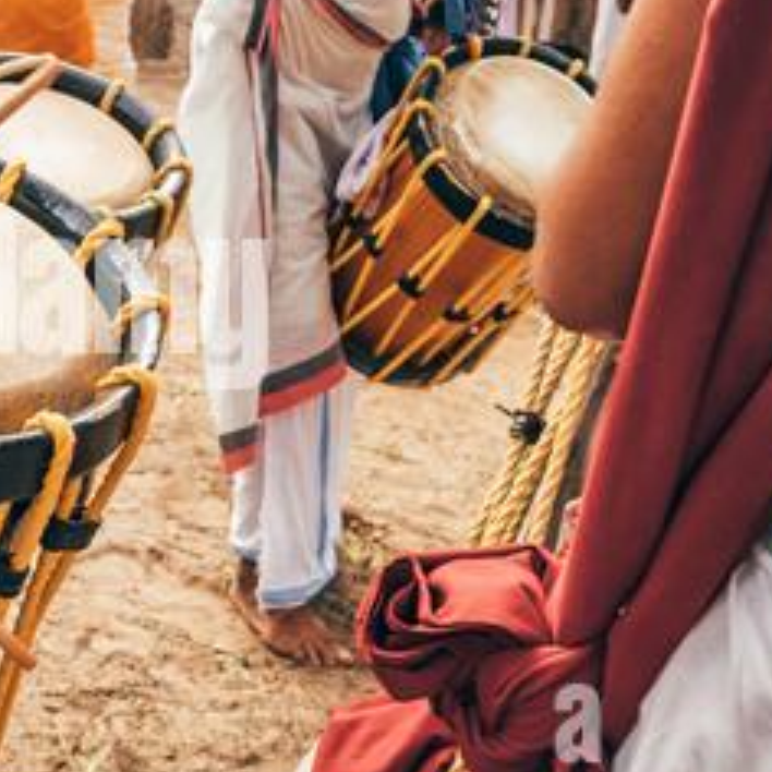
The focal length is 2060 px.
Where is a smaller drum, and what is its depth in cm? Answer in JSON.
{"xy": [453, 207], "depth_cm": 278.0}
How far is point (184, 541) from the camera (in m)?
3.421
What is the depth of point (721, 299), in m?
1.758
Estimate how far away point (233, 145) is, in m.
3.019
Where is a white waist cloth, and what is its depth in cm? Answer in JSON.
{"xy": [279, 250], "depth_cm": 305.3}
